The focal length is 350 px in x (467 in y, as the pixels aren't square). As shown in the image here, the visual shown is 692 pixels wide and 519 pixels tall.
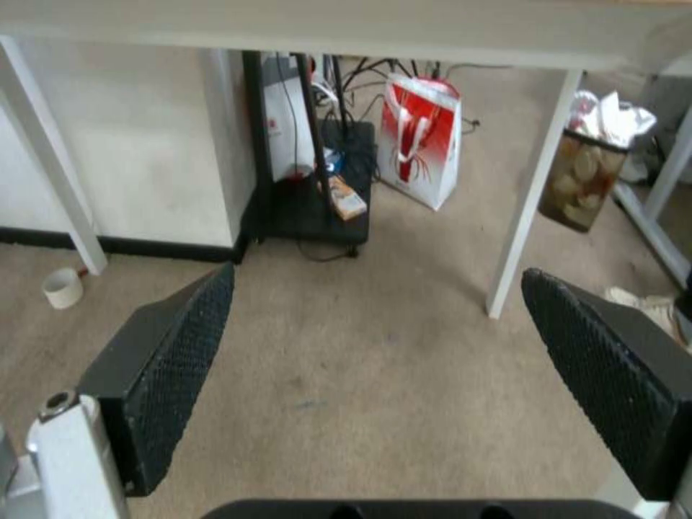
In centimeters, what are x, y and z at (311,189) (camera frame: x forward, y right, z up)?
(126.6, -12.9, 20.0)

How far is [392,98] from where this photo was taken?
4.391 ft

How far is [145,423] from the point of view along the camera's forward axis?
71 mm

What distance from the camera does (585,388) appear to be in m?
0.10

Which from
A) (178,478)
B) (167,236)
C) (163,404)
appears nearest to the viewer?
(163,404)

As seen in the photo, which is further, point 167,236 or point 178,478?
point 167,236

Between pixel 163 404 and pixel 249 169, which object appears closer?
pixel 163 404

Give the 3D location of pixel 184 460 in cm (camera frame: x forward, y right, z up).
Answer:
(79.0, -36.5, -33.3)

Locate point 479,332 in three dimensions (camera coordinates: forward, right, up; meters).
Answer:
(1.022, 0.385, -0.150)

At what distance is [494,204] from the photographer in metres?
1.38

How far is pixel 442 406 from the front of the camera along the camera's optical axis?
0.90 m

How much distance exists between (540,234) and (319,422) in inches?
38.82

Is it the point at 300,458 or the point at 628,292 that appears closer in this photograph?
the point at 300,458

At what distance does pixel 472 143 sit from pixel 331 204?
85.9cm

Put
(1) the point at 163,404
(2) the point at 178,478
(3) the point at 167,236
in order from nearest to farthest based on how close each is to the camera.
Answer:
(1) the point at 163,404
(2) the point at 178,478
(3) the point at 167,236

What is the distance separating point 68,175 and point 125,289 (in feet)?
0.96

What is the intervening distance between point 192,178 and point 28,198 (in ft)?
1.88

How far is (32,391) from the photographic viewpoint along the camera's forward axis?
2.861ft

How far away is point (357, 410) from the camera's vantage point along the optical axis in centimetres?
88.6

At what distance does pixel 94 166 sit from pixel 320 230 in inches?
26.43

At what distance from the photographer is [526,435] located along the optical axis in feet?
2.81

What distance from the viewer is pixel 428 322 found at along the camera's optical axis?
1041 mm

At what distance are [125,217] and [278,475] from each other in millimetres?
783
